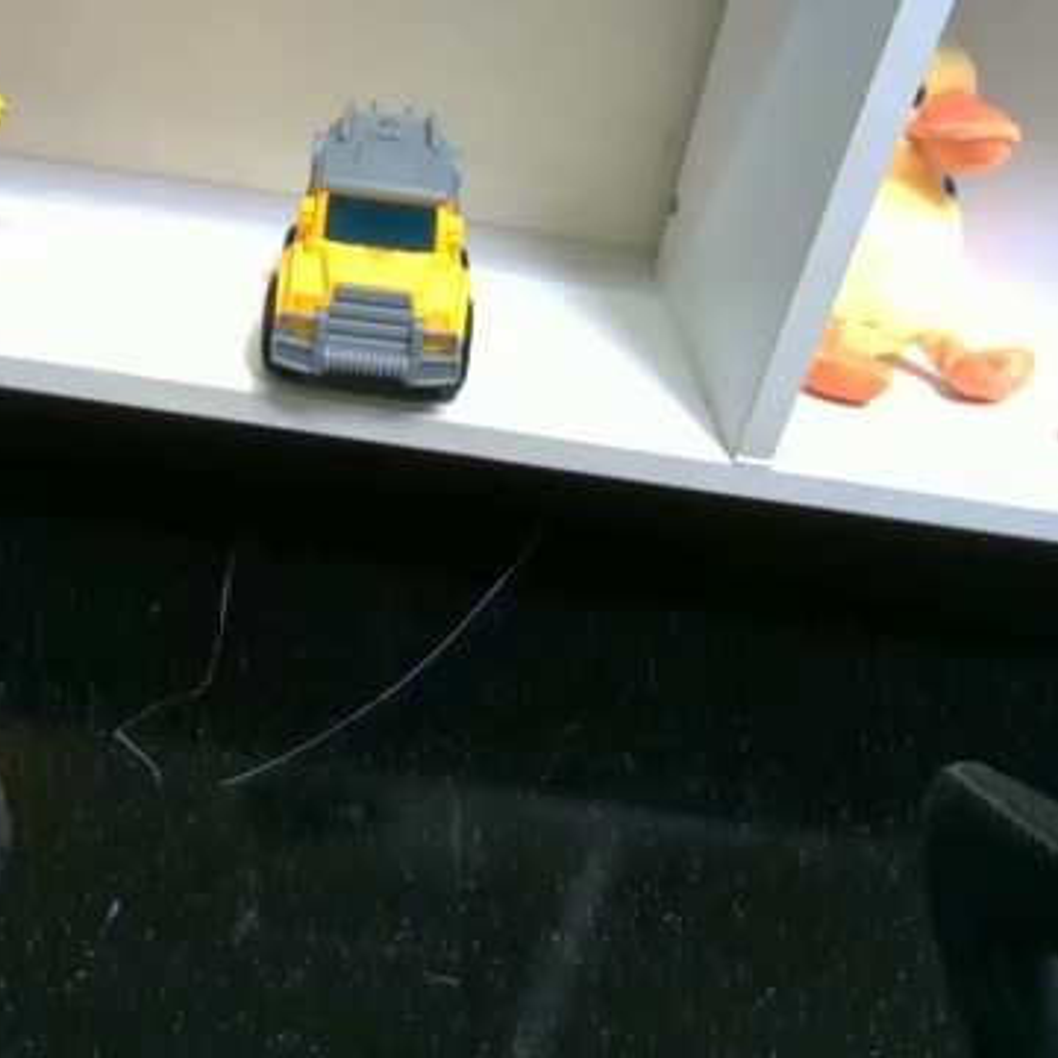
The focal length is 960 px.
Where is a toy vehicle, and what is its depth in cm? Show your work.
Location: (368, 321)
Edges: (289, 237), (466, 261)
Size in pixels = sqrt((466 - 289)**2 + (261 - 237)**2) = 179 px
True size ~ 5.2 cm
Distance from the camera = focal length * true size / size in pixels = 960 * 5.2 / 179 = 27.9 cm
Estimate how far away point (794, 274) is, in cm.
26.7
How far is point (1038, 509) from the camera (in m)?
0.298
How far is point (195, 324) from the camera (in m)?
0.326
